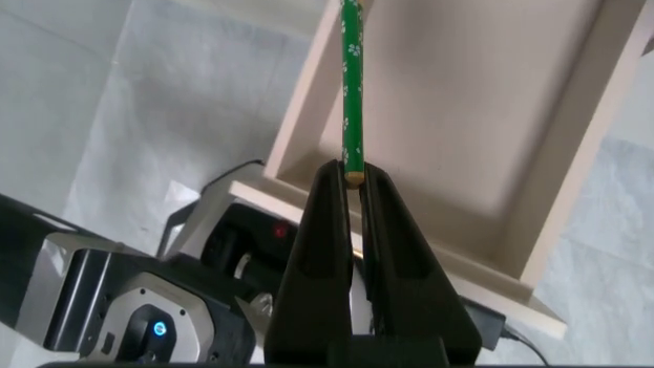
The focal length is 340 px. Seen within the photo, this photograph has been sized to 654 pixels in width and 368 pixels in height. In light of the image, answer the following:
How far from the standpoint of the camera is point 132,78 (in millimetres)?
1121

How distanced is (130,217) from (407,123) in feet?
3.281

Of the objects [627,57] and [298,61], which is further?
[298,61]

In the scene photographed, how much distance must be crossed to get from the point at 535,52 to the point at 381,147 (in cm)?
27.2

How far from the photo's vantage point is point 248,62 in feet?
3.386

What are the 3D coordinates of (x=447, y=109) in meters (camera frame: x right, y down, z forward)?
(0.192, -0.119, 0.546)

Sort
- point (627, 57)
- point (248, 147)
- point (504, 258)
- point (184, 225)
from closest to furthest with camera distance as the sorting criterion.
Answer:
point (627, 57) < point (504, 258) < point (184, 225) < point (248, 147)

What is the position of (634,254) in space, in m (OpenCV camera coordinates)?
(0.729, 0.167, 0.810)

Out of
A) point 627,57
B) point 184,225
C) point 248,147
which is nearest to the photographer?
point 627,57

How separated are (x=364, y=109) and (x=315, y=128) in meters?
0.097

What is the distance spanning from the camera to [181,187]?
43.05 inches

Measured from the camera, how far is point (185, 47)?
3.534 feet

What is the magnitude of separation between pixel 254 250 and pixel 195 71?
633 mm

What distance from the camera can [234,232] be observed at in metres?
0.777

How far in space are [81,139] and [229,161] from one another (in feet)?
1.767

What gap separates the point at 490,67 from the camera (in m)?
0.533

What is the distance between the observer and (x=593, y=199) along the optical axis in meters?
0.823

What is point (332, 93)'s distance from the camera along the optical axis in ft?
1.795

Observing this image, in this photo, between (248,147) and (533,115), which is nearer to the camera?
(533,115)

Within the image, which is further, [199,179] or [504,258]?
[199,179]

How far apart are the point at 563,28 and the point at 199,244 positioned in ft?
2.607

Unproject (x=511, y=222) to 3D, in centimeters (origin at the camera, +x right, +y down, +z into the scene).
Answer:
(27.1, 5.7, 50.3)

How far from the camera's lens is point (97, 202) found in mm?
1168
